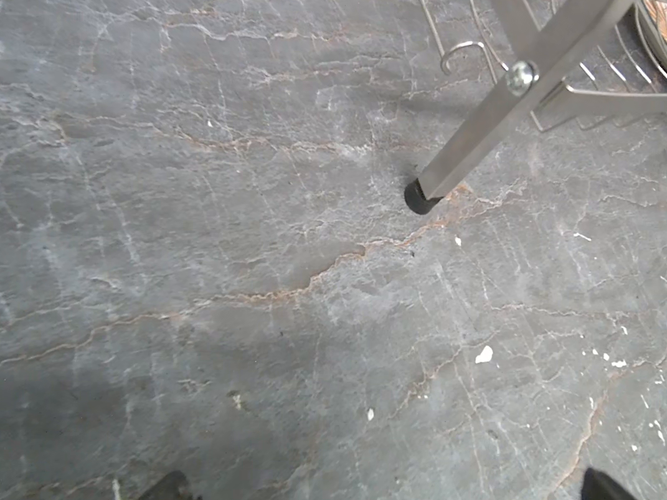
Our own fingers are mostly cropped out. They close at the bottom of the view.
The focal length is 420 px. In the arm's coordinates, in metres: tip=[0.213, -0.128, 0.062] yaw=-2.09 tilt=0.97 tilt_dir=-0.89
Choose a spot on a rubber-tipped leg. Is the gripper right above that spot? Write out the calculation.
Rubber-tipped leg: at (415, 197)
Going straight down, the gripper lands at: (303, 477)
Gap right in the image ≈ 0.048 m
Gap up in the image ≈ 0.114 m
Image right, in the arm's axes = (cos(yaw), sin(yaw)) = (cos(-2.09), sin(-2.09)) = (-0.496, -0.868)
Image up, in the arm's axes = (-sin(yaw), cos(yaw)) = (0.868, -0.496)
Move = gap right × image right + gap up × image up = 0.048 × (-0.496, -0.868) + 0.114 × (0.868, -0.496) = (0.075, -0.098) m
Goal = tip + move = (0.213, -0.128) + (0.075, -0.098) = (0.288, -0.226) m
Distance to move = √(0.075² + (-0.098)²) = 0.123 m
Lined up (within 0.02 m)? 0.123 ≥ 0.02, so no
